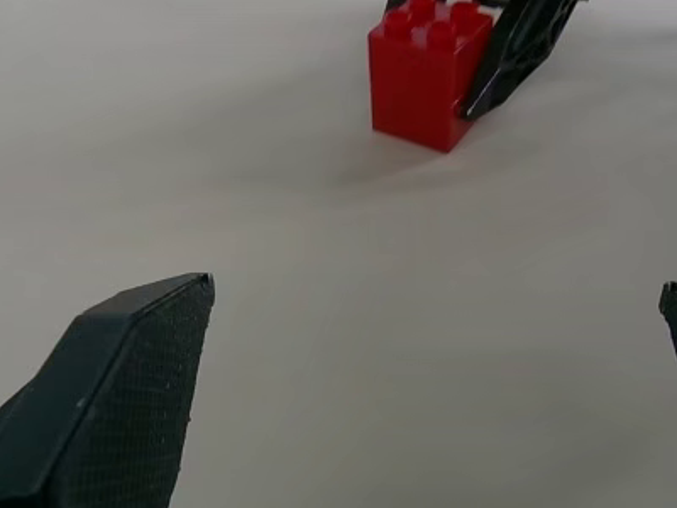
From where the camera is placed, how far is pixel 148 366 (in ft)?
0.25

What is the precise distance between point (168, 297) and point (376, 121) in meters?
0.17

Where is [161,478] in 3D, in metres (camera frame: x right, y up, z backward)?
(-0.021, -0.027, -0.080)

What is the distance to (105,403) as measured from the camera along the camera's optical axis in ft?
0.22

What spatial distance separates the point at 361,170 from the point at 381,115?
1.02 inches

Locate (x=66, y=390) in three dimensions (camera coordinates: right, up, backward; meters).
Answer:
(-0.026, -0.013, -0.067)

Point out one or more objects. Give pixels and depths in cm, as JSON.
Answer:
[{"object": "red cube", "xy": [427, 71], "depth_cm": 22.5}]

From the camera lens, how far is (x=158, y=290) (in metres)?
0.09

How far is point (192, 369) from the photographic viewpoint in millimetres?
95

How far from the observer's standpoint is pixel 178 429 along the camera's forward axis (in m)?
0.09

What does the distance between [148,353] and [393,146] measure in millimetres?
179

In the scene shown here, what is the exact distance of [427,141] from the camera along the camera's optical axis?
9.46 inches

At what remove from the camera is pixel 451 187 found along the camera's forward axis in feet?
0.73

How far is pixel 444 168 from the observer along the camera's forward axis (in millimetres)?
232
